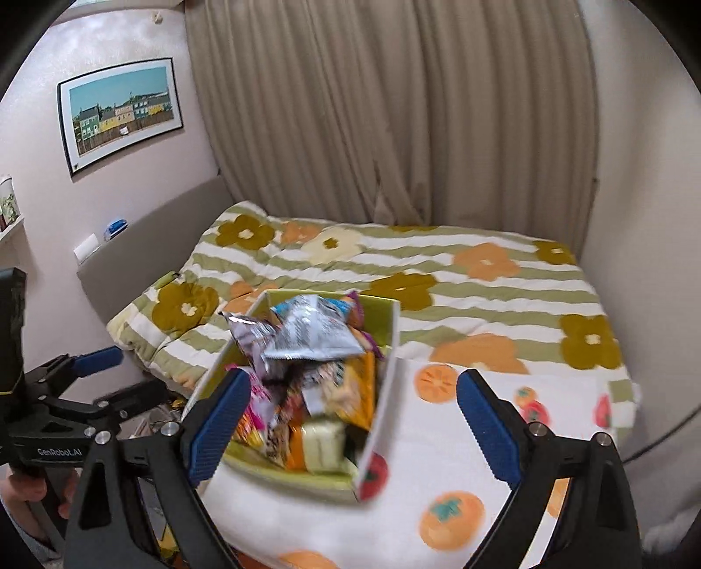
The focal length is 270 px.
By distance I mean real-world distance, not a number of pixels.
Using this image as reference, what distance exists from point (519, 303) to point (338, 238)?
32.88 inches

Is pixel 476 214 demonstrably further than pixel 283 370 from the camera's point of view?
Yes

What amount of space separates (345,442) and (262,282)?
91.0 cm

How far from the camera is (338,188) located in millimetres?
1464

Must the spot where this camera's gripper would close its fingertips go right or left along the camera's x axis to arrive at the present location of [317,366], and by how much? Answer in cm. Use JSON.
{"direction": "left", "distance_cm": 4.1}

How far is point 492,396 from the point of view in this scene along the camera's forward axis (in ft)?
0.296

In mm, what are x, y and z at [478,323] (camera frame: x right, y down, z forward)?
(396, 77, 773)

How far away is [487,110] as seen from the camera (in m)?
0.896

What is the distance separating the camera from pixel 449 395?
1.388ft

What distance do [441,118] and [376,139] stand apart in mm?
350

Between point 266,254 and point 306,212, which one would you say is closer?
point 266,254

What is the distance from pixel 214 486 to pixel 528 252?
4.468 feet

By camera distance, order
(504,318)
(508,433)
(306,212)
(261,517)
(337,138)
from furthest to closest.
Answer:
(306,212)
(337,138)
(504,318)
(261,517)
(508,433)

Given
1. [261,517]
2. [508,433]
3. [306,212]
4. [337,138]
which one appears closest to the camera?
[508,433]

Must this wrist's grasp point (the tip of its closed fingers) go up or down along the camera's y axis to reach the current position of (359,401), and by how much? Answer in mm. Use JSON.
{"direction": "down", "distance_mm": 83}

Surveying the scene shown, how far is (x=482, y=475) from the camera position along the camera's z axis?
30.0 cm

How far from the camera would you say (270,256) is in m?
1.223

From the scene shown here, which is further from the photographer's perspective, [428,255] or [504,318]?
[428,255]

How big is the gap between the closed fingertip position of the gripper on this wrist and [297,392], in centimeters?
21.2

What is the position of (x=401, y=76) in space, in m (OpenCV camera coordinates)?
(0.235, -1.038, 0.920)

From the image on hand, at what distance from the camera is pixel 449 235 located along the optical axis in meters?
1.174

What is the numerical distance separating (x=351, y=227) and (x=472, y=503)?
124.0 centimetres

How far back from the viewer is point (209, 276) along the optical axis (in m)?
1.053

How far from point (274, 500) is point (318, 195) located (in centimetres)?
153.7

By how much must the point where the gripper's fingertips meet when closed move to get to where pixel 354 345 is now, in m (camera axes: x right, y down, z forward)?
(0.003, 0.017, 0.177)

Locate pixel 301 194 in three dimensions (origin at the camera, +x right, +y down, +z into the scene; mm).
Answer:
(-303, -634, 1543)

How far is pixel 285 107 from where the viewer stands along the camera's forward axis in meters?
1.162
